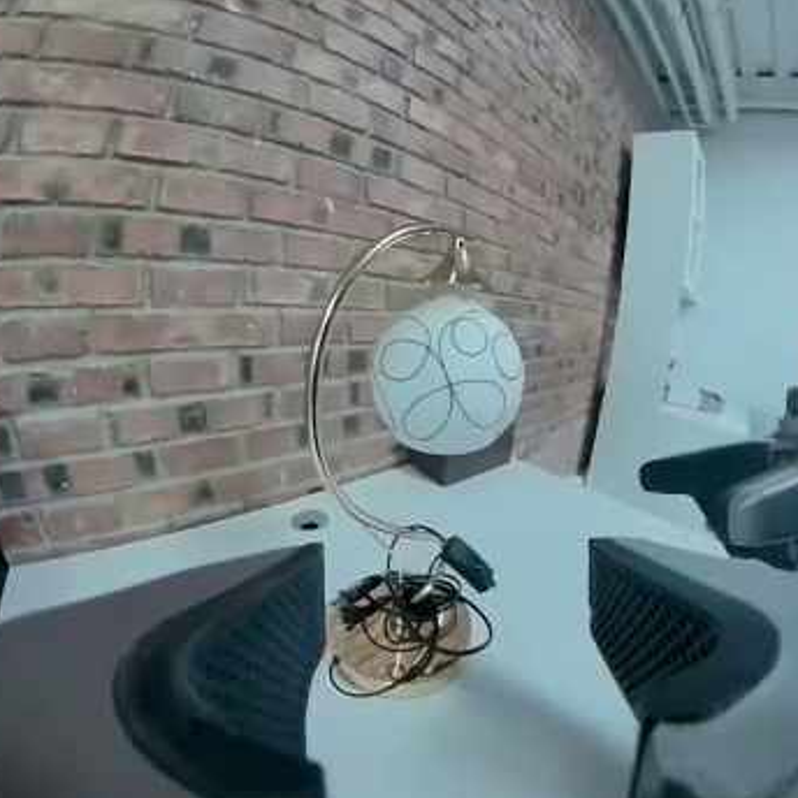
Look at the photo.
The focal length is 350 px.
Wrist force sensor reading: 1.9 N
Compute the depth of the thin gold stem at (312, 400) in camera coordinates. (in mm) Digits only.
203
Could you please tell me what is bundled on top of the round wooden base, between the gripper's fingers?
A tangled black cable
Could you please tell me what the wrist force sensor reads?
The wrist force sensor reads 1.9 N.
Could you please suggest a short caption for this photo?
Globe lamp by a brick wall
Give the 3D distance separating the thin gold stem at (312, 400) and the white globe at (448, 370). (in mm) Digits only.
95
The white globe at (448, 370) is how far from the camera, in mm? Digits only.
246
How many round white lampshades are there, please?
There is one round white lampshade.
is the white globe at (448, 370) thinner than 50 mm across
Return a boolean.
False
